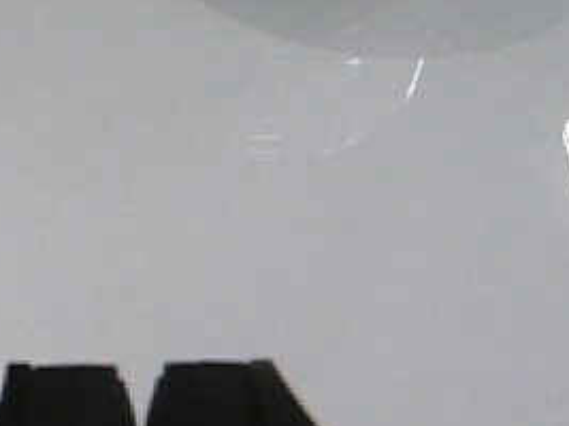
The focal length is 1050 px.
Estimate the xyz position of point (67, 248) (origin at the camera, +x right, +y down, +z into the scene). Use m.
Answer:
(-0.083, 0.014, 0.399)

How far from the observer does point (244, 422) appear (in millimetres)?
106

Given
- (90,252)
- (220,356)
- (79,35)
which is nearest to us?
(220,356)

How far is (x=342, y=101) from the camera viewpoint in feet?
1.606

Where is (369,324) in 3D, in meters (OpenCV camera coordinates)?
(0.030, 0.040, 0.388)

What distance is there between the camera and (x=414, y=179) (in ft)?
1.485

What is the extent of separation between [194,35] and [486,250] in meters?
0.184

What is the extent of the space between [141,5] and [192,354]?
0.234 m

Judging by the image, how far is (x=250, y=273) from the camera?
0.398m

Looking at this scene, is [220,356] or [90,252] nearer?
[220,356]

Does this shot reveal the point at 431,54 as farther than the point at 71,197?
Yes

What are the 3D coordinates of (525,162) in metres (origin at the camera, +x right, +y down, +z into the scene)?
(0.102, -0.022, 0.473)

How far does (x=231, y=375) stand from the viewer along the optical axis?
113mm

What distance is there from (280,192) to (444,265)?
0.229ft

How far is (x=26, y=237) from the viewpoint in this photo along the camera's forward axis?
401mm

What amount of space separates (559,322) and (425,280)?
1.92 inches

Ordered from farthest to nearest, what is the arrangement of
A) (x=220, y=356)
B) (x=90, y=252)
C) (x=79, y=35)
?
(x=79, y=35) → (x=90, y=252) → (x=220, y=356)

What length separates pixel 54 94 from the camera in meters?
0.471

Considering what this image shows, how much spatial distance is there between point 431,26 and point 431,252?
0.561 feet

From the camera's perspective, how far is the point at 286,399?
10.9 centimetres

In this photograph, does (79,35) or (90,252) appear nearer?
(90,252)

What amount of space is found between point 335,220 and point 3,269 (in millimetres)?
133

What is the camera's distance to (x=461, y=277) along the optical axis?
0.414 metres
